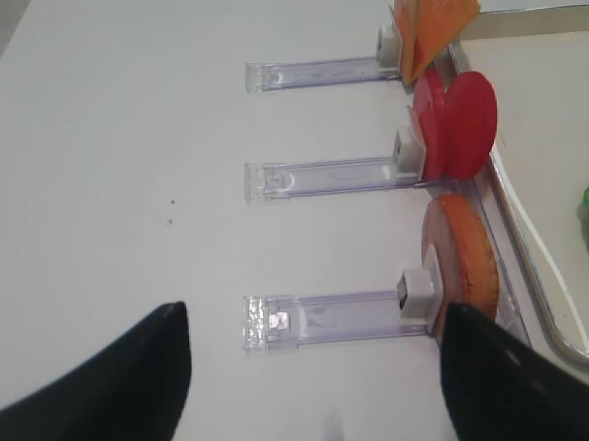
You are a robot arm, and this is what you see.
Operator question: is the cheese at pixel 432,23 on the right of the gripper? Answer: yep
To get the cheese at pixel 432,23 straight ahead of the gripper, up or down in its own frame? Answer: up
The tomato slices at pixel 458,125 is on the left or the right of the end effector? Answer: right
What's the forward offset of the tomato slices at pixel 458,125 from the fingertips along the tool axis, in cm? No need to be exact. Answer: 24 centimeters
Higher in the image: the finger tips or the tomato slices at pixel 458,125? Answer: the tomato slices at pixel 458,125
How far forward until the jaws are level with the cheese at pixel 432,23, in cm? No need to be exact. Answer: 35 centimeters
